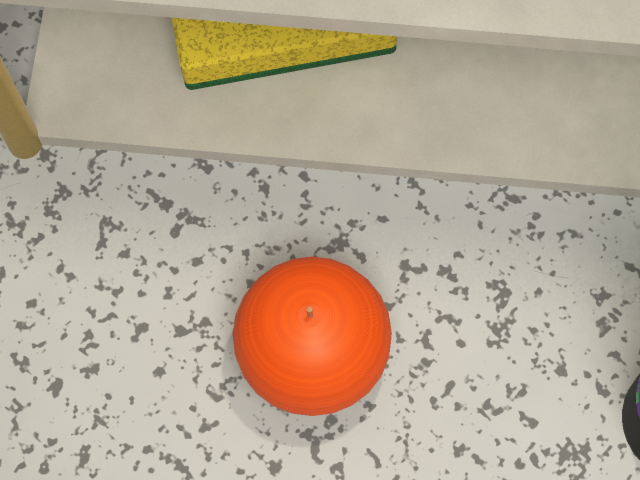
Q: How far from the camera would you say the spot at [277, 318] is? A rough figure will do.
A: 0.68 metres
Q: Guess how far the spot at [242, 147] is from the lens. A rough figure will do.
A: 0.77 metres
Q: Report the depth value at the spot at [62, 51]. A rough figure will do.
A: 0.79 metres
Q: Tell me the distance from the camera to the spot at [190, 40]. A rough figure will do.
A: 0.76 metres
